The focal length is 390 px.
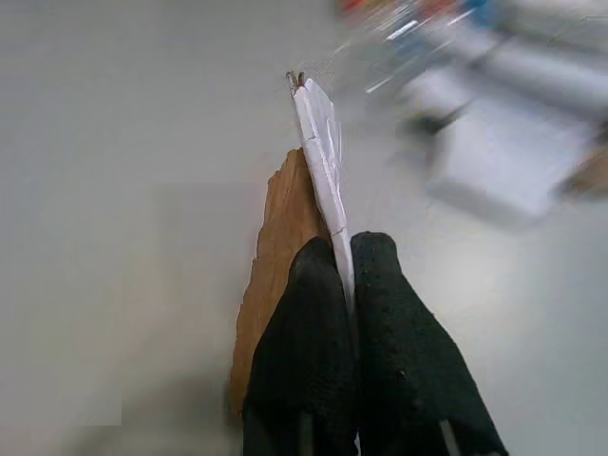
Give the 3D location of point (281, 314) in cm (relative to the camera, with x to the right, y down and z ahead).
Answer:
(-0.4, 1.5, 6.9)

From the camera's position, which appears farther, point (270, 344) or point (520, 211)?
point (520, 211)

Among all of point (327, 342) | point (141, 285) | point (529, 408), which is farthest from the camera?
point (141, 285)

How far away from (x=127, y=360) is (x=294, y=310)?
0.275 ft

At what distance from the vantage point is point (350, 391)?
0.200ft

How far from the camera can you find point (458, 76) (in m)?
0.24

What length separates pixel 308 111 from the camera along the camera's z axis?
0.10 meters

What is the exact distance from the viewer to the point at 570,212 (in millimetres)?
158

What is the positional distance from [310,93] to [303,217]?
0.115ft

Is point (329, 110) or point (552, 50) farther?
point (552, 50)

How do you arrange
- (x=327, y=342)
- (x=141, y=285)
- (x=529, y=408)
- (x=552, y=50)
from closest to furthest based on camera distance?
(x=327, y=342)
(x=529, y=408)
(x=141, y=285)
(x=552, y=50)

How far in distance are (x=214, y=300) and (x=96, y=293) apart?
1.77 inches

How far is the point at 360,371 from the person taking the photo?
6.6 centimetres

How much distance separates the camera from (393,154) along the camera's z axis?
7.41 inches

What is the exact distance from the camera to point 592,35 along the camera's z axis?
22.4cm

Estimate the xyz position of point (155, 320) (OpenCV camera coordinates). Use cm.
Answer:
(-5.2, 3.2, 13.4)

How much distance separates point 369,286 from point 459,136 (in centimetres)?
13.5

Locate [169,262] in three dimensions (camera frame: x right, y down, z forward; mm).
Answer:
(-54, 13, 153)

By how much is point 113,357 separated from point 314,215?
0.08 meters

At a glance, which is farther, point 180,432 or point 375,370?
point 180,432

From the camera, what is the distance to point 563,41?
0.760 feet

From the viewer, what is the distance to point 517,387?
11.3cm

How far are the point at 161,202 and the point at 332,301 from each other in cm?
13.2
